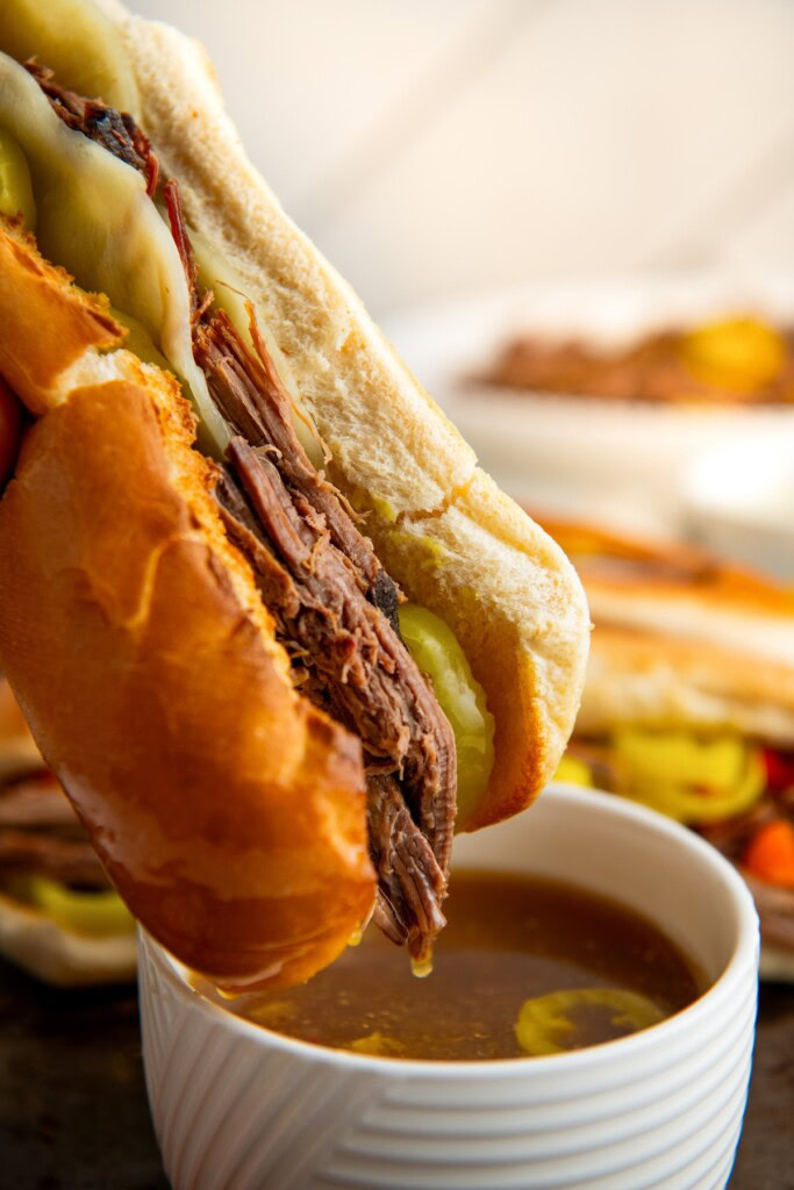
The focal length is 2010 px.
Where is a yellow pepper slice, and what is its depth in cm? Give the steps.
Pixel: (453, 701)
Edge pixels: (423, 608), (476, 808)
Span in the image = sqrt((476 - 423)**2 + (808 - 608)**2) = 207 px
Real span ~ 2.8 cm
Distance = focal length * real span / span in the image = 2010 * 2.8 / 207 = 27.2 cm
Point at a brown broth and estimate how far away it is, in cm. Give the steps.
Pixel: (485, 975)
Edge pixels: (228, 1006), (671, 943)
Span in the image = sqrt((671 - 228)**2 + (1006 - 943)**2) = 447 px
Real span ~ 6.9 cm
Distance = focal length * real span / span in the image = 2010 * 6.9 / 447 = 31.0 cm
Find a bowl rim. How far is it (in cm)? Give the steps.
Pixel: (524, 1062)
Edge pixels: (138, 977), (757, 925)
Span in the image = sqrt((757 - 138)**2 + (977 - 925)**2) = 621 px
Real span ~ 8.3 cm
Distance = focal length * real span / span in the image = 2010 * 8.3 / 621 = 26.9 cm
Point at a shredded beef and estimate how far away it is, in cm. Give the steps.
Pixel: (313, 582)
Edge pixels: (42, 67), (442, 925)
Span in the image = sqrt((442 - 42)**2 + (925 - 67)**2) = 947 px
Real span ~ 12.3 cm
Distance = focal length * real span / span in the image = 2010 * 12.3 / 947 = 26.1 cm
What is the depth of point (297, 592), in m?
0.26
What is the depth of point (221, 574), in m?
0.25
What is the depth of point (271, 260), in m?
0.28
